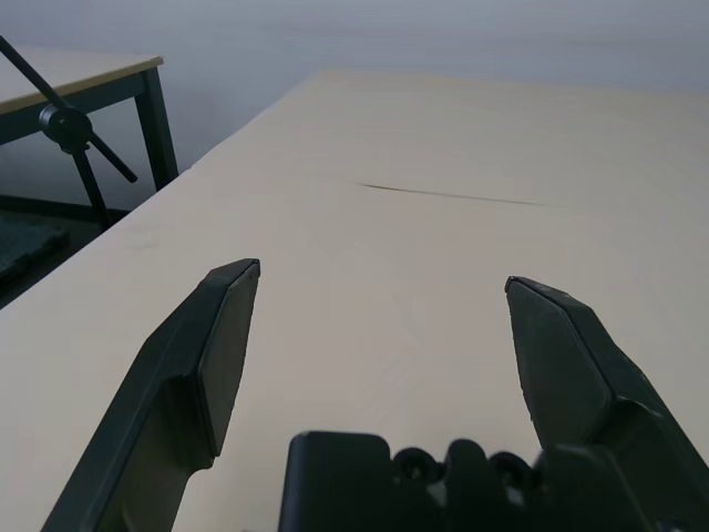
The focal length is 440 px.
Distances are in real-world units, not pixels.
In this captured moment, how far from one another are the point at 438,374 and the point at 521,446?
0.167 ft

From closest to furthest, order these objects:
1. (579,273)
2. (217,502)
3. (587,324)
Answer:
1. (587,324)
2. (217,502)
3. (579,273)

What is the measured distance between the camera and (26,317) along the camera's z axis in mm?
265

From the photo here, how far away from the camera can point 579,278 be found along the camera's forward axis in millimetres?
278

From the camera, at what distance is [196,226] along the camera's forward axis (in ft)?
1.17

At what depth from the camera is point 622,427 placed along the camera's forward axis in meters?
0.07

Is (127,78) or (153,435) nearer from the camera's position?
(153,435)

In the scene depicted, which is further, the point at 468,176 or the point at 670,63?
the point at 670,63

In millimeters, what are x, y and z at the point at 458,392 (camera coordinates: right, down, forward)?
(50, 60, 209)

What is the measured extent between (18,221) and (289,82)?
4.125 ft

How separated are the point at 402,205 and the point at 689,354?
0.22 metres

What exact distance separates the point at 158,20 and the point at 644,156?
1.19 meters

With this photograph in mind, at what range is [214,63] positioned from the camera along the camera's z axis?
1.17m

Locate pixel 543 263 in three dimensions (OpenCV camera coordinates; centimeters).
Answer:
(12.8, -0.2, 29.3)

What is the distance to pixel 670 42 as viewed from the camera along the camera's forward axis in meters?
0.84

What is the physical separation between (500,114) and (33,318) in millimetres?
554

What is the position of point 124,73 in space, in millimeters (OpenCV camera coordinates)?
(-464, -394, 893)

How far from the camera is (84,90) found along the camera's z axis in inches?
31.47

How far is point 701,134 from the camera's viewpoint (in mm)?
484

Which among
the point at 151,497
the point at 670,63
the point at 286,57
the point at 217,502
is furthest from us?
the point at 286,57

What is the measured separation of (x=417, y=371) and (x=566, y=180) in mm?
279

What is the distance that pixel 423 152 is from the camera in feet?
1.56

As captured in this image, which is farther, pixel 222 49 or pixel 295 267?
pixel 222 49
